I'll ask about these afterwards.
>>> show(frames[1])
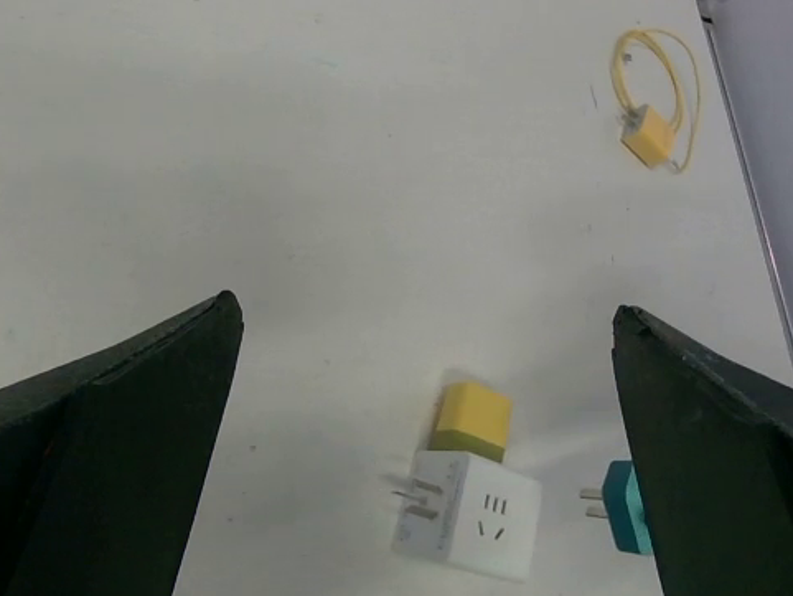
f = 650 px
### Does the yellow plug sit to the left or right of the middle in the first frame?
Right.

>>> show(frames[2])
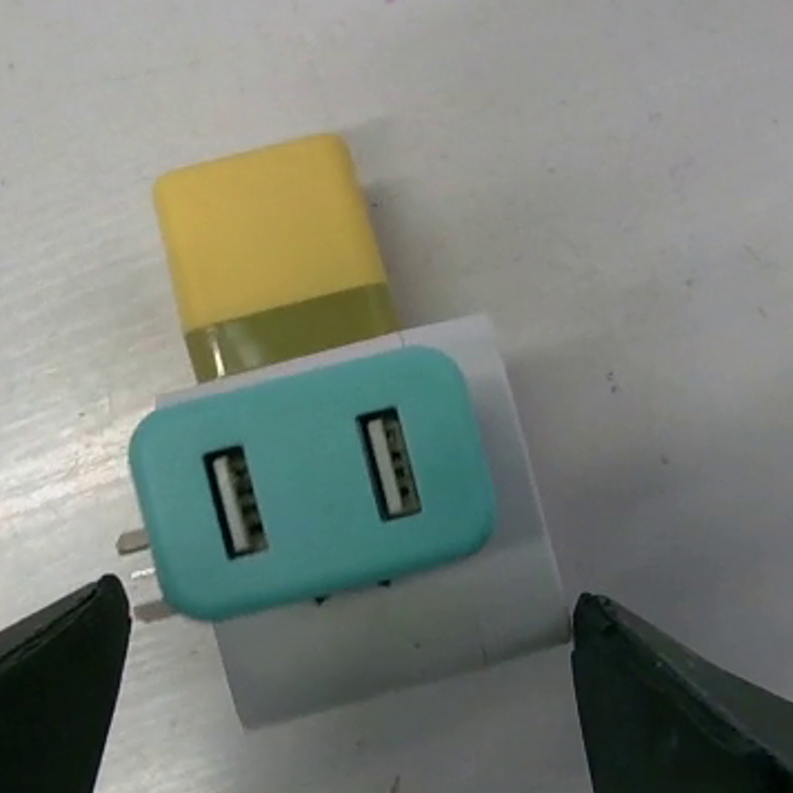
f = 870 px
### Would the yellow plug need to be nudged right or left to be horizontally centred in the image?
Right.

